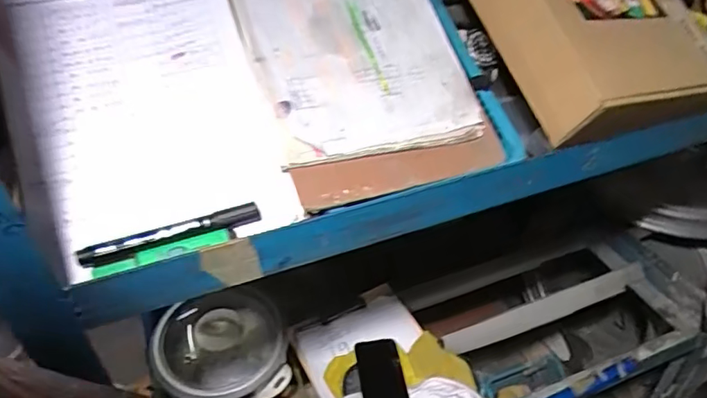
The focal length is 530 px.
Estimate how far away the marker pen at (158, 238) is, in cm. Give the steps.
Edge pixels: (78, 260), (259, 211)
Real size across the view ≈ 15.3 cm
Size in pixels = √((259 − 78)² + (260 − 211)²) = 188 px
Distance from the camera = focal length × real size ÷ size in pixels = 530 × 15.3 ÷ 188 = 43.1 cm
